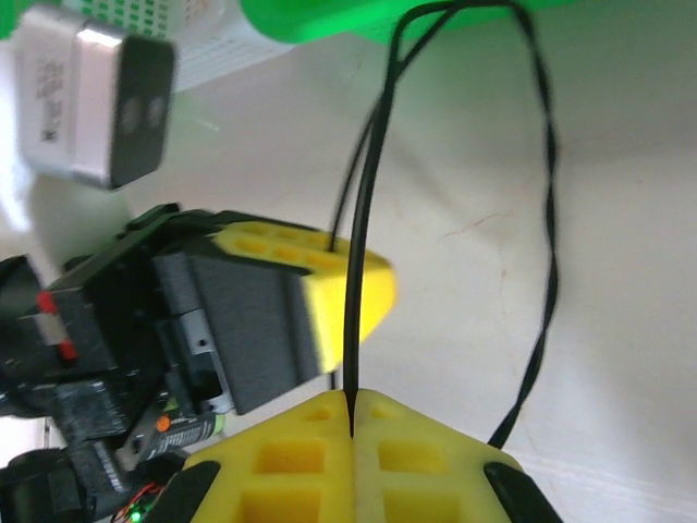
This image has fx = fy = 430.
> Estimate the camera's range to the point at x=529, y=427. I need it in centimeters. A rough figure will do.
24 cm
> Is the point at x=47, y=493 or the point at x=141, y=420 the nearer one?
The point at x=141, y=420
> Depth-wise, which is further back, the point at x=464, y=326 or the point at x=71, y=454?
The point at x=464, y=326
